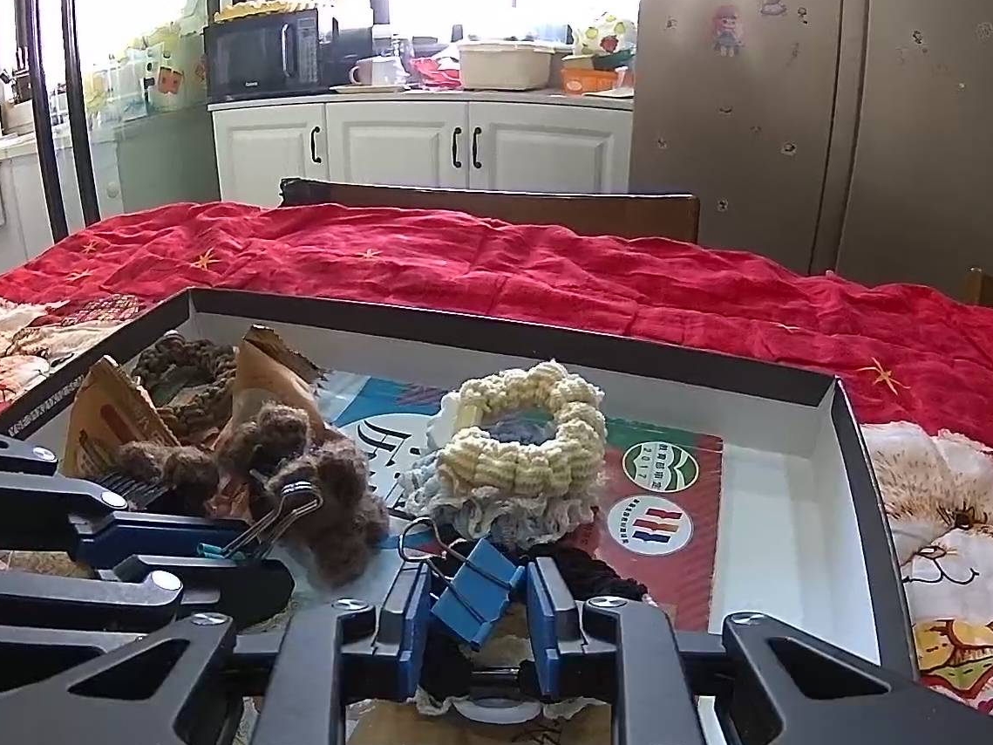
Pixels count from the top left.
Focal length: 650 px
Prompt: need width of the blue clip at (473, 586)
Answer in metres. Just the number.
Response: 0.013

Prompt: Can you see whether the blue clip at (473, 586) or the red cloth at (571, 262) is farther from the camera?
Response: red cloth

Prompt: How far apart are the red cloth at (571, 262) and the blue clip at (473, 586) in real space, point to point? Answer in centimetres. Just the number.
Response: 35.1

